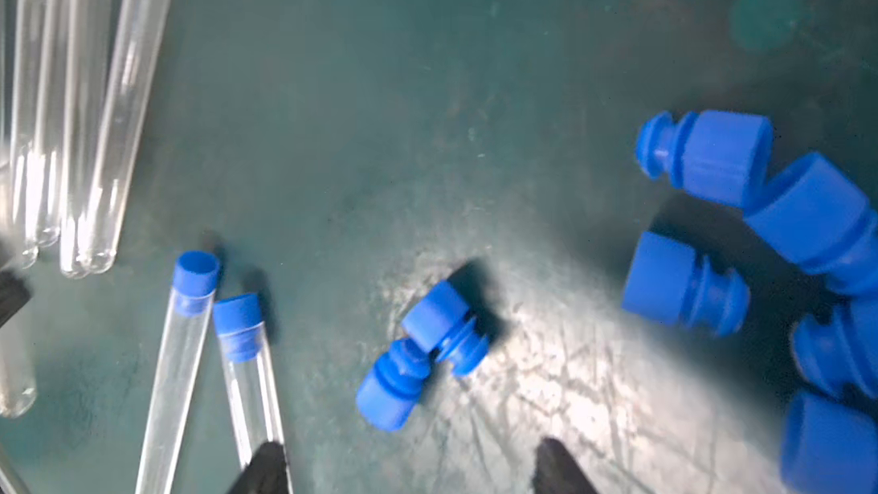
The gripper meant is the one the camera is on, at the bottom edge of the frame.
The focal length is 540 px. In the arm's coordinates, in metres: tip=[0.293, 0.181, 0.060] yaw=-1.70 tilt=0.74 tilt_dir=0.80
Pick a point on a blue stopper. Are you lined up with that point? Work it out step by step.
Blue stopper: at (674, 291)
Spot straight below the gripper: (527, 373)
Error right in the picture ≈ 0.036 m
Error up in the picture ≈ 0.029 m
Picture right, in the arm's axes = (cos(yaw), sin(yaw)) = (cos(-1.70), sin(-1.70)) = (-0.129, -0.992)
Picture up, in the arm's axes = (-sin(yaw), cos(yaw)) = (0.992, -0.129)
Move = error right × picture right + error up × picture up = 0.036 × (-0.129, -0.992) + 0.029 × (0.992, -0.129) = (0.024, -0.039) m
Target = tip + move = (0.293, 0.181) + (0.024, -0.039) = (0.317, 0.142) m
Distance to move = √(0.024² + (-0.039)²) = 0.046 m
Lined up (within 0.02 m)? 0.046 ≥ 0.02, so no
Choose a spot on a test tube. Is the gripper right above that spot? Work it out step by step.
Test tube: at (198, 267)
Spot straight below the gripper: (527, 373)
Error right in the picture ≈ -0.127 m
Error up in the picture ≈ 0.011 m
Picture right, in the arm's axes = (cos(yaw), sin(yaw)) = (cos(-1.70), sin(-1.70)) = (-0.129, -0.992)
Picture up, in the arm's axes = (-sin(yaw), cos(yaw)) = (0.992, -0.129)
Move = error right × picture right + error up × picture up = -0.127 × (-0.129, -0.992) + 0.011 × (0.992, -0.129) = (0.027, 0.125) m
Target = tip + move = (0.293, 0.181) + (0.027, 0.125) = (0.320, 0.306) m
Distance to move = √(0.027² + 0.125²) = 0.128 m
Lined up (within 0.02 m)? 0.128 ≥ 0.02, so no
